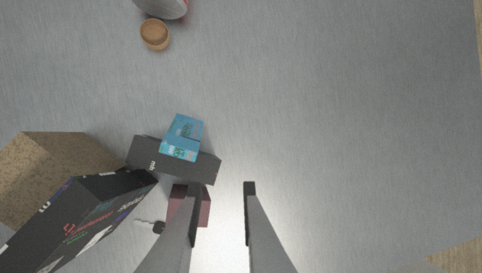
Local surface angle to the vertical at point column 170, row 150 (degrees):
64 degrees
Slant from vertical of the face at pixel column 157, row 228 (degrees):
90 degrees
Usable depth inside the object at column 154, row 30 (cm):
1.5 cm
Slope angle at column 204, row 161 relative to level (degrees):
0 degrees
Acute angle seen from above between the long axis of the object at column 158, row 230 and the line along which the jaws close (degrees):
22 degrees
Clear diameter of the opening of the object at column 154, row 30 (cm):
3.7 cm
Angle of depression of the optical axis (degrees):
76 degrees
